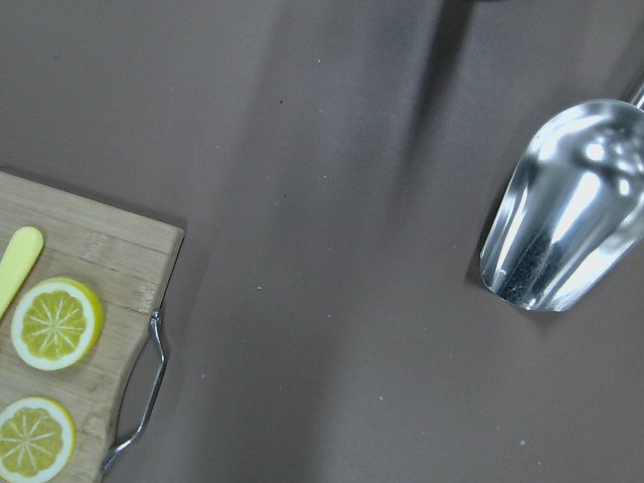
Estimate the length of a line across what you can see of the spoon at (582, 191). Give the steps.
Physical size ~ 15.4 cm
Edge pixels: (534, 309), (621, 100)
Apparent size = sqrt((621 - 534)**2 + (309 - 100)**2) = 226 px
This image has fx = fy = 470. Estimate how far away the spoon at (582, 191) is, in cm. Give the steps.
Depth = focal length * physical size / apparent size = 470 * 15.4 / 226 = 32.0 cm
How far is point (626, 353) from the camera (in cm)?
33.3
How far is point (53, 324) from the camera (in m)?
0.314
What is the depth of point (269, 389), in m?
0.338
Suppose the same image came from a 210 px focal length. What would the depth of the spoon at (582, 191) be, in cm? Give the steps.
Depth = focal length * physical size / apparent size = 210 * 15.4 / 226 = 14.3 cm
